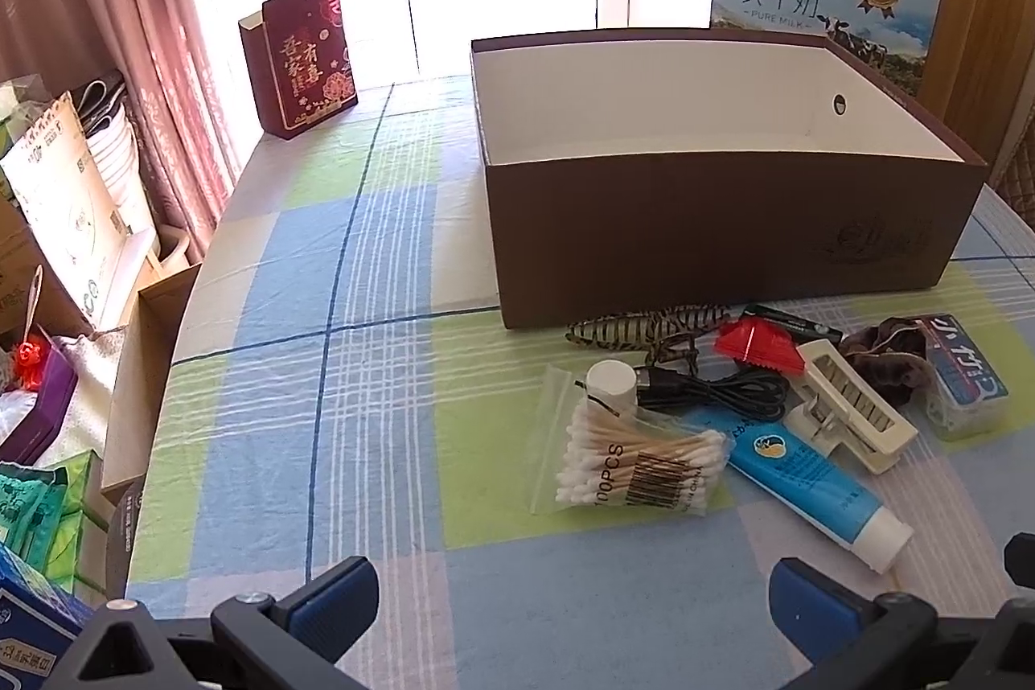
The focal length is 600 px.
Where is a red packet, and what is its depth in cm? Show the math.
Location: (759, 344)
Endpoints: (718, 332), (800, 354)
Size in the image = √((800 - 718)² + (354 - 332)²) = 85 px
True size ≈ 4.8 cm
Depth = focal length · true size / size in the image = 600 · 4.8 / 85 = 33.9 cm
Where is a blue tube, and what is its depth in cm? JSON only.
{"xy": [811, 485], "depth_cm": 27.8}
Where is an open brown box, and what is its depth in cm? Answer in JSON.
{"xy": [715, 227], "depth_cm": 32.9}
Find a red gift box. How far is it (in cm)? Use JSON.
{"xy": [301, 59], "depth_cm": 50.0}
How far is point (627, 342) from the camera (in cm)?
36.8
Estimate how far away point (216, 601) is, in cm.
25.9
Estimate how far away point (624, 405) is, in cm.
28.6
